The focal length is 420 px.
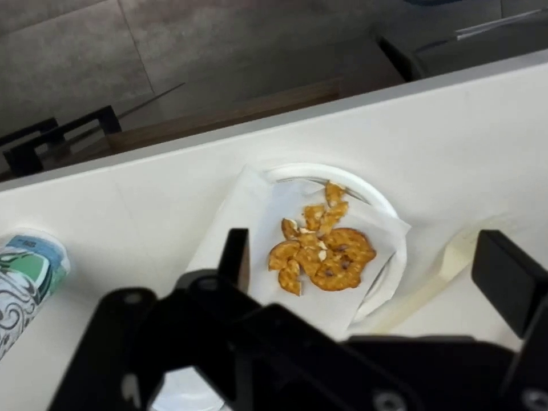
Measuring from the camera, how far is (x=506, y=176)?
29.0 centimetres

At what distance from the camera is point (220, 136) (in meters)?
0.319

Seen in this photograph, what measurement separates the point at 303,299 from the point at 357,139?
13.6cm

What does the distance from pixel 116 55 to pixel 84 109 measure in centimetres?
21.0

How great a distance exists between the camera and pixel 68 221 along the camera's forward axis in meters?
0.363

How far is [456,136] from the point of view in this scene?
28.3 cm

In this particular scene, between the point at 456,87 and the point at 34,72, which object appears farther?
the point at 34,72

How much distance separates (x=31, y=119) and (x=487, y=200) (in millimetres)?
1421

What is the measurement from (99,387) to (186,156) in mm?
253

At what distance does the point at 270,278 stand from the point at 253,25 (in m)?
0.951

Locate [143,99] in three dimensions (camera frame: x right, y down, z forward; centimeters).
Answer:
(-38.8, -31.7, 125.7)

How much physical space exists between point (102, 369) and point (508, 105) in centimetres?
28.1

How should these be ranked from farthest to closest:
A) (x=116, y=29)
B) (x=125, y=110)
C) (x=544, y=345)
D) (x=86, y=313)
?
(x=125, y=110)
(x=116, y=29)
(x=86, y=313)
(x=544, y=345)

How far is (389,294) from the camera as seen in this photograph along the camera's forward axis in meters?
0.330

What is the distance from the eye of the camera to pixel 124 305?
0.342 ft

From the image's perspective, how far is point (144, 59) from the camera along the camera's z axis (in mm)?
1206

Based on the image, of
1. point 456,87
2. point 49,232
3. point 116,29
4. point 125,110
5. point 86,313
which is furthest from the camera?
point 125,110

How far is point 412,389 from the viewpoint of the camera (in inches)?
3.17

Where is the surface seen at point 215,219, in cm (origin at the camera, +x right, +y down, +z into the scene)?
(-4.3, 1.0, 30.8)

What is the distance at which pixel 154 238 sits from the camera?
0.358m

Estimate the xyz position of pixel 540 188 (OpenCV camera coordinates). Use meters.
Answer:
(0.187, -0.012, 0.290)

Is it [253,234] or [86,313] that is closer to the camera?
[253,234]

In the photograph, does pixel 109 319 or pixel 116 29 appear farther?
pixel 116 29
